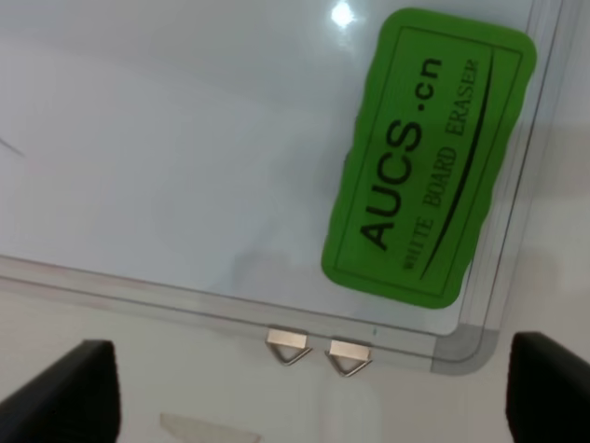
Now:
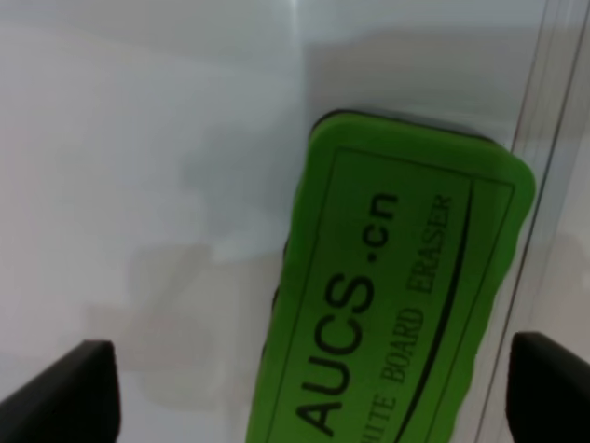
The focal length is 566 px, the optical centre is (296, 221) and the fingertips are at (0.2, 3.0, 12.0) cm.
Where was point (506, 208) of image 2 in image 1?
[516, 70]
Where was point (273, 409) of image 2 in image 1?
[344, 228]
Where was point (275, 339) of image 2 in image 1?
[349, 172]
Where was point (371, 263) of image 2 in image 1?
[420, 112]
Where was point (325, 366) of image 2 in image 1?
[383, 193]
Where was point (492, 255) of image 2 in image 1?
[506, 105]
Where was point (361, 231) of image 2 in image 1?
[414, 87]
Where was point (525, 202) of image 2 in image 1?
[529, 66]
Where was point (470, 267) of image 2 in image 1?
[491, 114]
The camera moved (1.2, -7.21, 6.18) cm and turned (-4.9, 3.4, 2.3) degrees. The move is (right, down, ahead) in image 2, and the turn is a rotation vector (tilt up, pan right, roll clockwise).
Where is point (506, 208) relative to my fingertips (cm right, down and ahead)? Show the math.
Match in image 1: (516, 70)
Lens distortion: small
Corrected for the turn = (516, 70) rotated by (4.9, -3.4, -2.3) degrees = (476, 12)
Disparity in y = 12 - 208 = -196 px
Pixels from centre = 12 - 221 = -209 px
Depth = (focal length * move down - pixels from centre * move ahead) / disparity = (566 * (-7.21) - (-209) * 6.18) / (-196) = (-4080.86 - (-1291.62)) / (-196) = -2789.24 / (-196) = 14.2 cm
Right of the camera = (x - centre x) * depth / focal length = (506 - 296) * 14.2 / 566 = 5.3 cm
Down from the camera = (y - centre y) * depth / focal length = (208 - 221) * 14.2 / 566 = -0.3 cm
From the fingertips = (right, down, depth) - fingertips = (5.3, -0.3, 14.2) - (0.2, 3.0, 12.0) = (5.1, -3.3, 2.2) cm
Is that point where the fingertips would close? no
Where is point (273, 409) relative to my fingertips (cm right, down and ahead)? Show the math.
Match in image 1: (344, 228)
Lens distortion: small
Corrected for the turn = (344, 228) rotated by (4.9, -3.4, -2.3) degrees = (310, 178)
Disparity in y = 178 - 409 = -231 px
Pixels from centre = 178 - 221 = -43 px
Depth = (focal length * move down - pixels from centre * move ahead) / disparity = (566 * (-7.21) - (-43) * 6.18) / (-231) = (-4080.86 - (-265.74)) / (-231) = -3815.12 / (-231) = 16.5 cm
Right of the camera = (x - centre x) * depth / focal length = (273 - 296) * 16.5 / 566 = -0.7 cm
Down from the camera = (y - centre y) * depth / focal length = (409 - 221) * 16.5 / 566 = 5.5 cm
From the fingertips = (right, down, depth) - fingertips = (-0.7, 5.5, 16.5) - (0.2, 3.0, 12.0) = (-0.9, 2.5, 4.5) cm
Is that point where the fingertips would close? no
